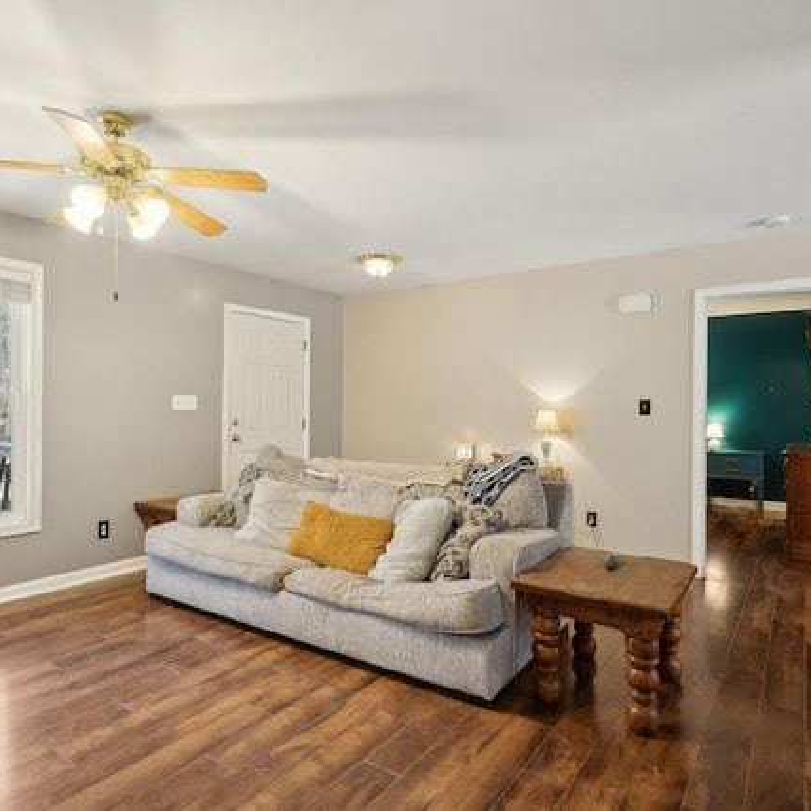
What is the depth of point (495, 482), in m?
2.861
